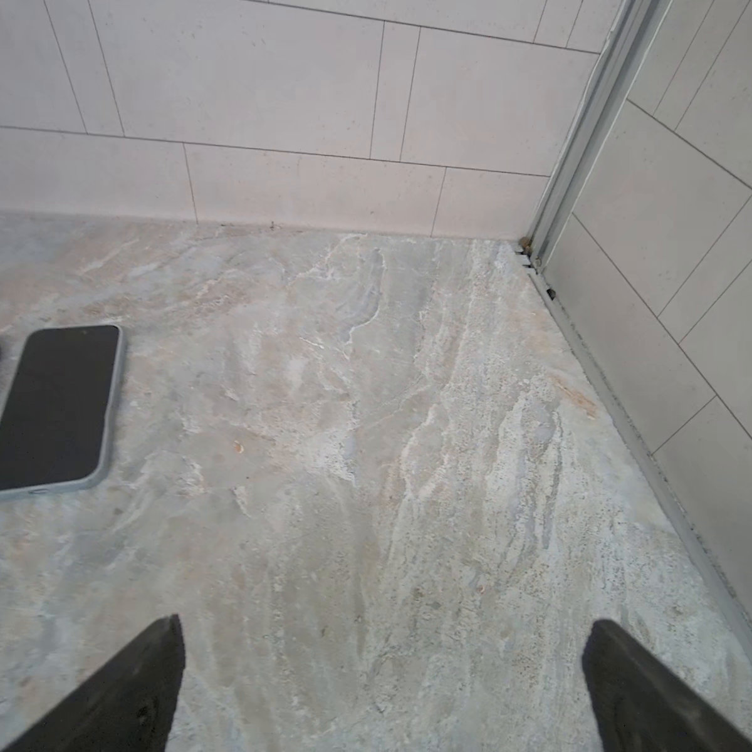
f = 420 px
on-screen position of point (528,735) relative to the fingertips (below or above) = below
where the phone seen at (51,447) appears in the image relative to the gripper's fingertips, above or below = above
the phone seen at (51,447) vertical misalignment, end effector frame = down 3 inches
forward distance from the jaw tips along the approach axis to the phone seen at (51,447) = 8 inches
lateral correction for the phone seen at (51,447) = left
